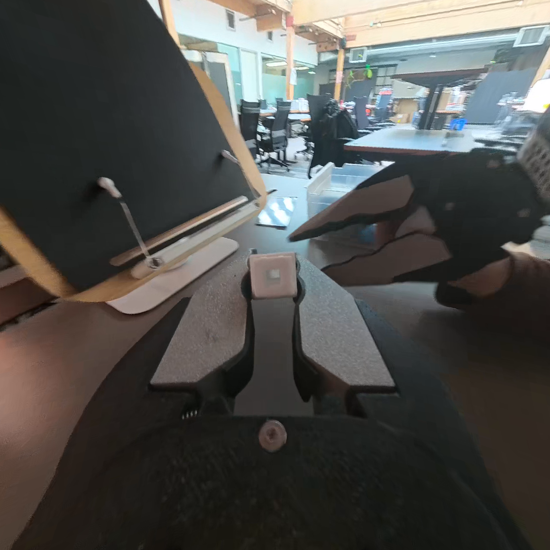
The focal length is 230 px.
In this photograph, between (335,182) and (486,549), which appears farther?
(335,182)

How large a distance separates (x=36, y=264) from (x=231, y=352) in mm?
211

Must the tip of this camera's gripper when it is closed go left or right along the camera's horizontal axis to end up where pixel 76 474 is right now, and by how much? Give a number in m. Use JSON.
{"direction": "left", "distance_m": 0.041}

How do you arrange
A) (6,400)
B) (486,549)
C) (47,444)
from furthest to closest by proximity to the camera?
1. (6,400)
2. (47,444)
3. (486,549)

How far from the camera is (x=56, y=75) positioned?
215mm

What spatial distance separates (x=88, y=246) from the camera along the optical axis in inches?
8.24

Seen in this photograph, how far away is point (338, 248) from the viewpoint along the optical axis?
0.430m

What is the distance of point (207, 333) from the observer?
79mm

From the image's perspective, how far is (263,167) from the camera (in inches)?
162.04

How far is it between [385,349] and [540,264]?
0.979ft

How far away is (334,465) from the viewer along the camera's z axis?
0.150 ft

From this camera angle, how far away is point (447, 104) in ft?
13.671

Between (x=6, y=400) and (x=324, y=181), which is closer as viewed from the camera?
(x=6, y=400)

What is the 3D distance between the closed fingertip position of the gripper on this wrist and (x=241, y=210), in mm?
205

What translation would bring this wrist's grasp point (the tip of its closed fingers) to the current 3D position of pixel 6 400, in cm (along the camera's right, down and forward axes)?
(-25.1, 13.2, 6.4)

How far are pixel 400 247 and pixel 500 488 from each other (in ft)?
0.595

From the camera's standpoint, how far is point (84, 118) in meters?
0.224

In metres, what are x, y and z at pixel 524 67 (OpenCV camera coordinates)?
(4.847, -4.020, 4.475)

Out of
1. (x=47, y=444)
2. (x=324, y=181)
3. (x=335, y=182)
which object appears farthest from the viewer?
(x=335, y=182)

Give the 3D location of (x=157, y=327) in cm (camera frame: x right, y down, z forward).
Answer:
(-4.1, 1.9, 8.1)

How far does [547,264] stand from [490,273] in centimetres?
6.5

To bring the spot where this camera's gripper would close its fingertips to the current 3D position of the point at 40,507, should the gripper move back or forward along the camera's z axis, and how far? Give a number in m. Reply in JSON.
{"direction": "back", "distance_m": 0.109}

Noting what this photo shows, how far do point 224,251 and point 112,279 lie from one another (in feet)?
0.714

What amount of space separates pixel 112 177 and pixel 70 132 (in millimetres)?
46

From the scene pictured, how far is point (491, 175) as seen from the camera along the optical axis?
0.521 ft

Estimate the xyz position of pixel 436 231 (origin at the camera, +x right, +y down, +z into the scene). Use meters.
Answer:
(0.114, -0.031, 0.163)

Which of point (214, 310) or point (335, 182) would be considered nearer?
point (214, 310)
